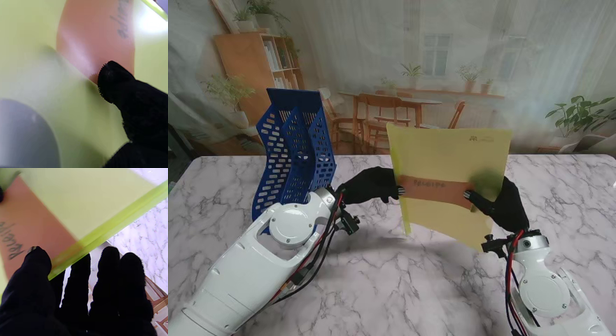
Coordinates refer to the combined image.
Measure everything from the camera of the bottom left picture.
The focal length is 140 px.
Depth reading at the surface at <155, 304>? 59 cm
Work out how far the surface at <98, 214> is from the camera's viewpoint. 15 cm
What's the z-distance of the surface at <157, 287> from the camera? 60 cm
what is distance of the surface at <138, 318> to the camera 9 cm
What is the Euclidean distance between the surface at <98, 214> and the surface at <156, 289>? 57 cm
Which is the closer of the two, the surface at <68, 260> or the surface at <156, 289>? the surface at <68, 260>
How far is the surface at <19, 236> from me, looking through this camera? 16 cm
